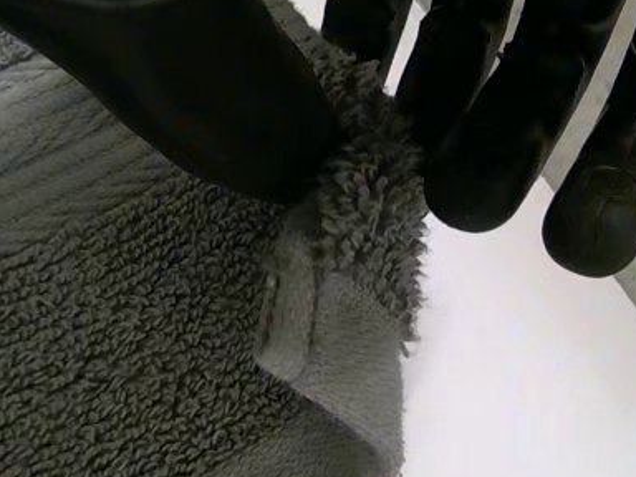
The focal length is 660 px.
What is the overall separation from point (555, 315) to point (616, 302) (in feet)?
0.475

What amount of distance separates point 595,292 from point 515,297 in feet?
0.488

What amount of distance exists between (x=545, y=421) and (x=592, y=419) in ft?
0.181

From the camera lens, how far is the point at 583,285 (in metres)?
0.452

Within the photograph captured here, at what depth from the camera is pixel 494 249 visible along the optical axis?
0.371 m

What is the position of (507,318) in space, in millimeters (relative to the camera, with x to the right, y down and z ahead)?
(98, 41, 327)

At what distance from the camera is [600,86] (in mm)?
508

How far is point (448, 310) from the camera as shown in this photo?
29.0 cm

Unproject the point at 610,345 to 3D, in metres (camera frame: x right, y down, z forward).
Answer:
(0.197, 0.072, 0.419)

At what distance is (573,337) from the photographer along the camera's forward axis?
380 mm

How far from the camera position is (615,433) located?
0.340 metres

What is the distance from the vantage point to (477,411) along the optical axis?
25.7 centimetres

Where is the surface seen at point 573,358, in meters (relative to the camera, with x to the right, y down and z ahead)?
(0.148, 0.069, 0.361)

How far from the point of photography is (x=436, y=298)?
0.289 metres

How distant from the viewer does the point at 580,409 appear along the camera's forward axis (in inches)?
12.80

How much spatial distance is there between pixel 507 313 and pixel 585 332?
3.95 inches
